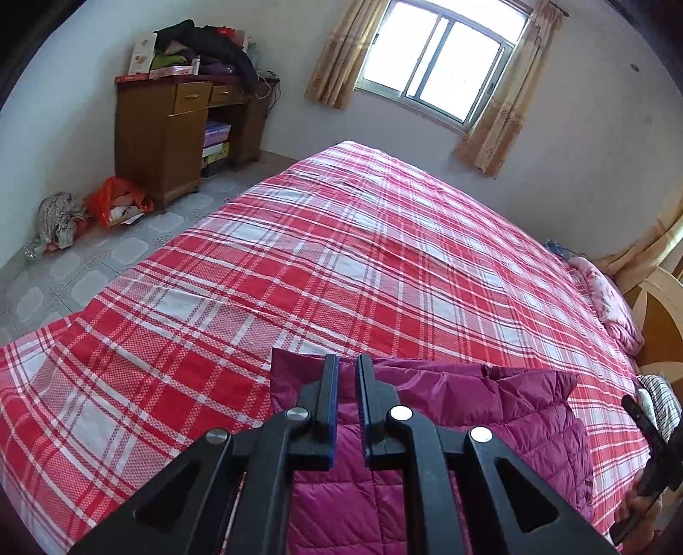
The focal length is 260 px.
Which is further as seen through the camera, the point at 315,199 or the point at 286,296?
the point at 315,199

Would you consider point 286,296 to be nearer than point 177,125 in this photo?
Yes

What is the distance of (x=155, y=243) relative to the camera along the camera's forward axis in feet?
3.585

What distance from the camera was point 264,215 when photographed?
0.432 meters

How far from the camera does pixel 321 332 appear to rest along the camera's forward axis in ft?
0.972

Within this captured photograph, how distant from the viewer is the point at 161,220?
4.002ft

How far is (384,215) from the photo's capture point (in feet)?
1.923

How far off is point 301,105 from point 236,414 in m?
2.311

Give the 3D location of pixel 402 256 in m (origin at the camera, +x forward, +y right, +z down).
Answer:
(0.475, 0.107, -0.068)

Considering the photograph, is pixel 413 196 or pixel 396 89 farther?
pixel 396 89

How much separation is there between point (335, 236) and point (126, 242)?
128.1cm

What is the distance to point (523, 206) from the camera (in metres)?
1.813

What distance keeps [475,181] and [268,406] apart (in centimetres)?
224.4

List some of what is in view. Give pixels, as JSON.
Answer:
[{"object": "curtained window", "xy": [436, 60]}]

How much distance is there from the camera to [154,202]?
122.9 cm

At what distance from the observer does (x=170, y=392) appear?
0.619 feet

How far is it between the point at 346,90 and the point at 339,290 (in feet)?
6.509

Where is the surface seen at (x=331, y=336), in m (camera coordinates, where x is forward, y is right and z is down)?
(0.296, -0.015, 0.049)
